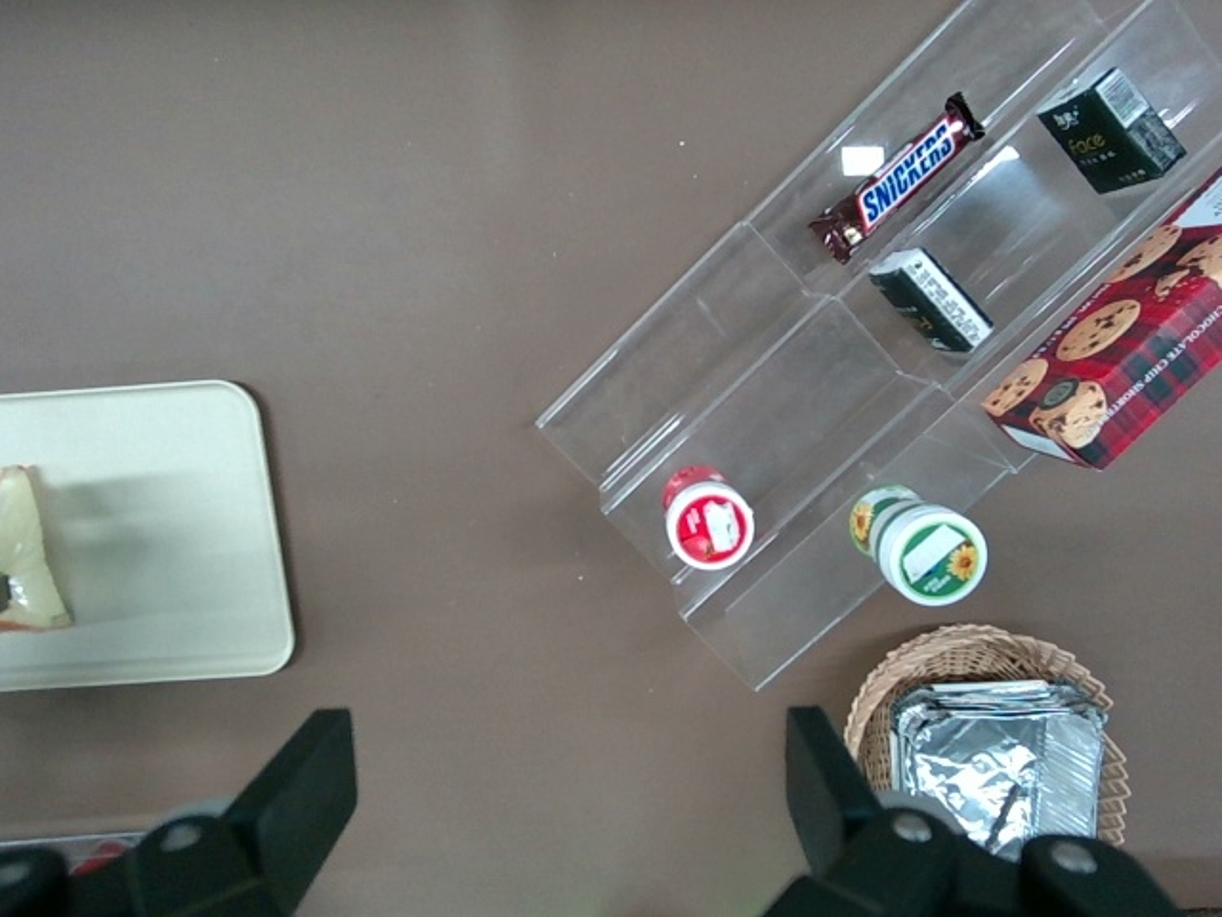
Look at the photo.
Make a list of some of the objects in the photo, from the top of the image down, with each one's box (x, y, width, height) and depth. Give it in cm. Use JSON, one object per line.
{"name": "clear plastic tray", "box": [538, 0, 684, 686], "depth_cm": 60.7}
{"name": "brown chocolate bar", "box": [810, 94, 175, 170], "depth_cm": 50.6}
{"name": "small black box", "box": [869, 248, 124, 105], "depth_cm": 46.2}
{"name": "white green lid container", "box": [850, 485, 137, 121], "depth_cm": 38.3}
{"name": "round wicker basket", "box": [846, 625, 284, 221], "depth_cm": 63.1}

